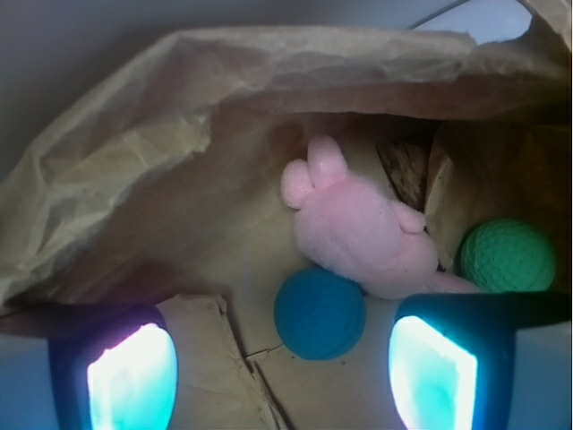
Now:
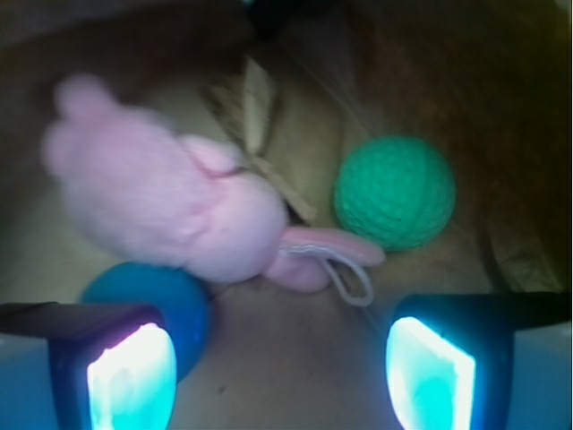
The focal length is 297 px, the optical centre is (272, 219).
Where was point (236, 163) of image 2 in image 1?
[422, 227]
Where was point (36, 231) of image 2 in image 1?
[246, 228]
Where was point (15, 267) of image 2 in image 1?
[224, 249]
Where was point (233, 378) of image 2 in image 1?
[354, 358]
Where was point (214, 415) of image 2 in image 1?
[336, 379]
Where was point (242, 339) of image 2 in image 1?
[367, 333]
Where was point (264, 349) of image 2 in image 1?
[380, 343]
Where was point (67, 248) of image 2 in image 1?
[265, 244]
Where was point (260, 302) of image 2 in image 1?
[386, 311]
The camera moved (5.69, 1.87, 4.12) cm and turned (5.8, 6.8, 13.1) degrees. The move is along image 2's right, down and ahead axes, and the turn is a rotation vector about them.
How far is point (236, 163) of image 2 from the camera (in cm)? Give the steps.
In image 1: (422, 227)
Lens distortion: small
Without the rotation = (422, 227) rotated by (-5.8, -6.8, -13.1) degrees = (382, 227)
Disparity in x = 382 − 236 = 146 px
Pixels from centre = 382 − 272 = 110 px
Depth = (focal length × move right − pixels from centre × move ahead) / disparity = (297 × 5.69 − 110 × 4.12) / 146 = (1689.93 − 453.2) / 146 = 1236.73 / 146 = 8.5 cm
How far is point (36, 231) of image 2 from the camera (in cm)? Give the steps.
In image 1: (246, 228)
Lens distortion: too large to triangulate
Estimated depth ≈ 9.8 cm
